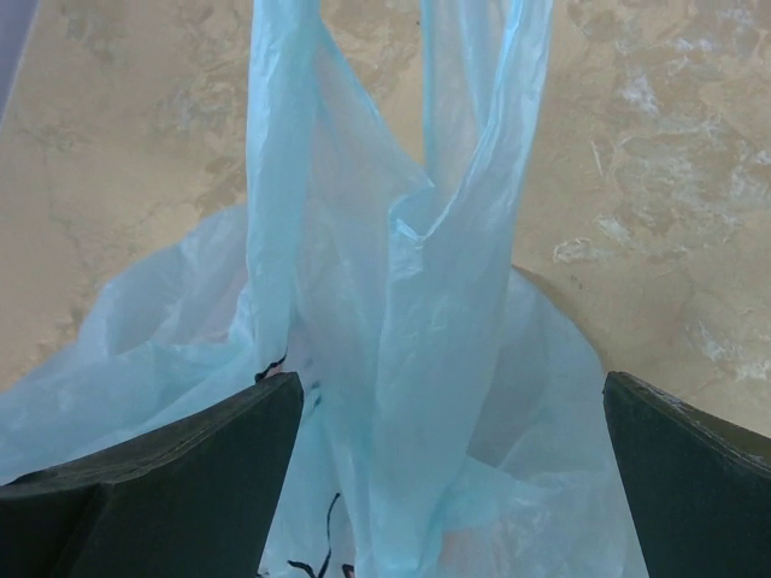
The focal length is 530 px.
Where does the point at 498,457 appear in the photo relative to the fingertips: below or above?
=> Below.
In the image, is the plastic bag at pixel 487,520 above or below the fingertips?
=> Below.
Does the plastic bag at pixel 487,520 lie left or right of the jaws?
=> Right.
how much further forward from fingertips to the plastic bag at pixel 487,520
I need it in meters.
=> 0.017 meters.
